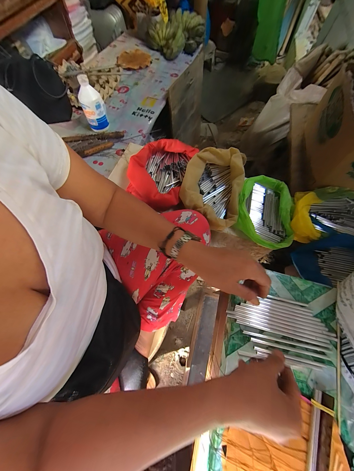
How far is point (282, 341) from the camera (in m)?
0.310
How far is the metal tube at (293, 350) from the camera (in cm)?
30.9
